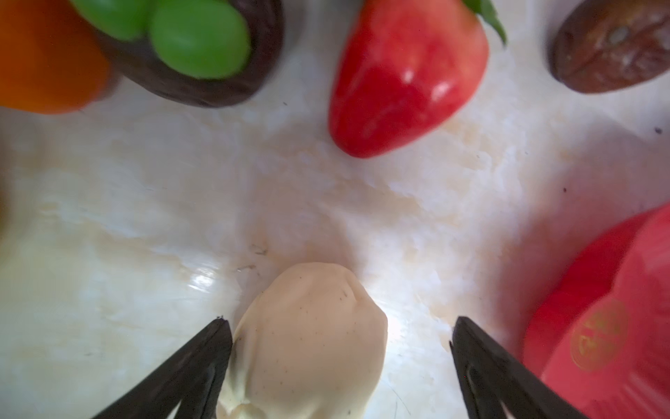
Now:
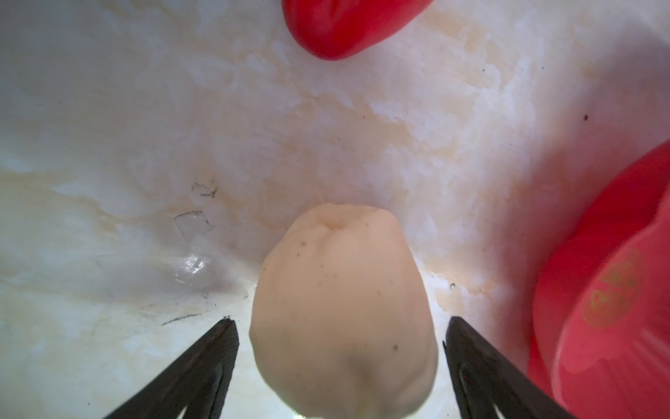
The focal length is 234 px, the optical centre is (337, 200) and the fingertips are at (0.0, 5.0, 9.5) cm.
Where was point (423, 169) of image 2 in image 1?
[429, 233]
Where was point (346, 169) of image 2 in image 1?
[367, 233]
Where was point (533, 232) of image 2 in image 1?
[523, 284]
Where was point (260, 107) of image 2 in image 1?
[304, 188]
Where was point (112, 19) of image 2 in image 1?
[207, 130]
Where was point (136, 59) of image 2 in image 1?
[219, 157]
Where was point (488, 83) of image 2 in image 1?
[481, 166]
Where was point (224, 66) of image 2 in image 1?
[281, 160]
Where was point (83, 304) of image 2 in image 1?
[159, 337]
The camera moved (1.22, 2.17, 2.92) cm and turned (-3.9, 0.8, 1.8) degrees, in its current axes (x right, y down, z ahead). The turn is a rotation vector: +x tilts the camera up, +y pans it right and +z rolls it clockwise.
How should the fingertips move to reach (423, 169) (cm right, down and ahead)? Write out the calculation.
Same point in image 1: (429, 233)
Lens distortion: small, but non-square pixels can throw off triangulation
Estimated depth ≈ 12.0 cm
Right of the camera = (x - centre x) · depth / focal length = (423 - 337) · 12.0 / 234 = 4.4 cm
Down from the camera = (y - centre y) · depth / focal length = (169 - 200) · 12.0 / 234 = -1.6 cm
From the fingertips = (right, down, depth) - fingertips = (4.4, -1.6, 12.0) - (0.0, 5.0, 9.5) = (4.4, -6.6, 2.5) cm
Would closing now pinch that exact spot? no
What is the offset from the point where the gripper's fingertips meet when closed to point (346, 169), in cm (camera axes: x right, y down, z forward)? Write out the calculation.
Same point in image 1: (367, 233)
Lens distortion: small, but non-square pixels can throw off triangulation
Estimated depth ≈ 11.1 cm
Right of the camera = (x - centre x) · depth / focal length = (346 - 337) · 11.1 / 234 = 0.4 cm
Down from the camera = (y - centre y) · depth / focal length = (169 - 200) · 11.1 / 234 = -1.5 cm
From the fingertips = (right, down, depth) - fingertips = (0.4, -1.5, 11.1) - (0.0, 5.0, 9.5) = (0.4, -6.5, 1.6) cm
Would closing now pinch that exact spot? no
